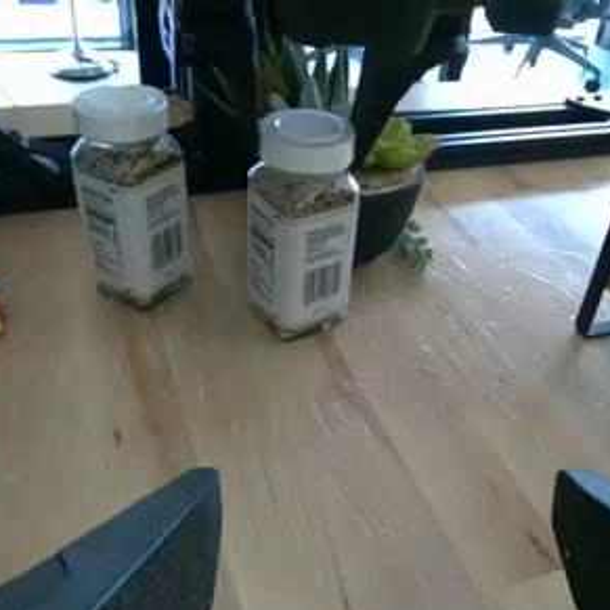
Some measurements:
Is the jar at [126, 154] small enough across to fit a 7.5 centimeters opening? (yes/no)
yes
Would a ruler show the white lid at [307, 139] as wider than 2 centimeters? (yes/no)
yes
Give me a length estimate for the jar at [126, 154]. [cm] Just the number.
10.9
